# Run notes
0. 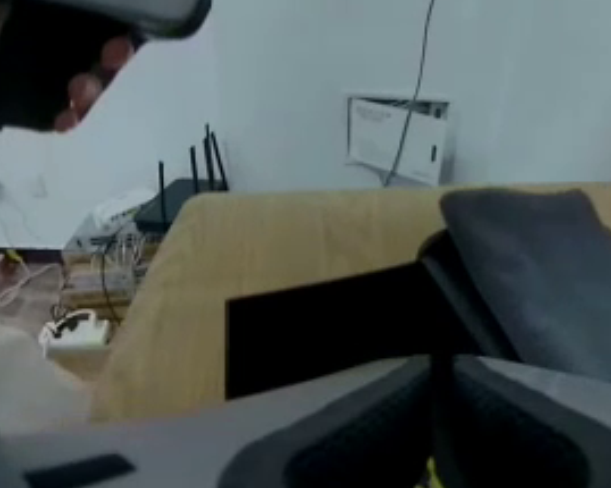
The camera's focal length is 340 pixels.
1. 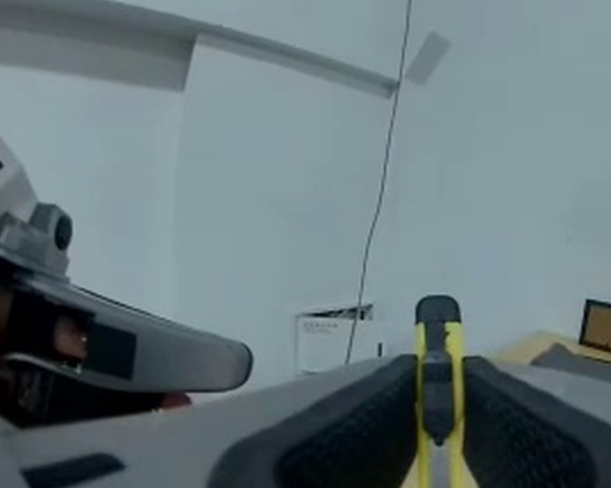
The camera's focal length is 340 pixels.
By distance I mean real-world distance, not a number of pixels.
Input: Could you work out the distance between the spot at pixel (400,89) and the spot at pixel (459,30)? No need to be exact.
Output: approx. 30 centimeters
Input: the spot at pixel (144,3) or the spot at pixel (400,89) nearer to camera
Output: the spot at pixel (144,3)
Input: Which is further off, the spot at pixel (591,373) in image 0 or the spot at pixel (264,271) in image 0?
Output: the spot at pixel (264,271) in image 0
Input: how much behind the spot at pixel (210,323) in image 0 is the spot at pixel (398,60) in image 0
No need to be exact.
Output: approx. 53 centimeters
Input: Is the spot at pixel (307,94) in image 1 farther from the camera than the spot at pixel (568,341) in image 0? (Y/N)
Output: Y
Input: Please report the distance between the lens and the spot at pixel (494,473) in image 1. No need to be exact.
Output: approx. 8 centimeters
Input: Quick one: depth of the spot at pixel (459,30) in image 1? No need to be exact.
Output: approx. 92 centimeters
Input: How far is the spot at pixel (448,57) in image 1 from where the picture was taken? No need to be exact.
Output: approx. 98 centimeters
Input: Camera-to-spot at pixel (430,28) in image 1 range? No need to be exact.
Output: approx. 95 centimeters
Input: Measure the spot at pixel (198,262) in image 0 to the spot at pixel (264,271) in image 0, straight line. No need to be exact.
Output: approx. 6 centimeters
